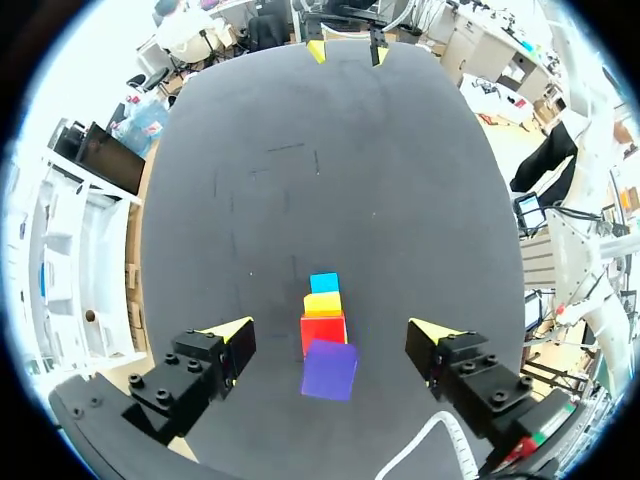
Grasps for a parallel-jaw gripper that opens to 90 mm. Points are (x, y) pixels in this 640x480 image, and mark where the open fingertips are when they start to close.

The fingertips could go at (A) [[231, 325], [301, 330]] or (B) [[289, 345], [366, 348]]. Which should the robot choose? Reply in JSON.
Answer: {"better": "B", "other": "finger_hits_object"}

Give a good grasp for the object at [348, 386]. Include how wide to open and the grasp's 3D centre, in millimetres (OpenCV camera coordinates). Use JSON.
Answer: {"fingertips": [[288, 340], [367, 337]], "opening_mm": 59, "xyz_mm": [-2, 71, 145]}

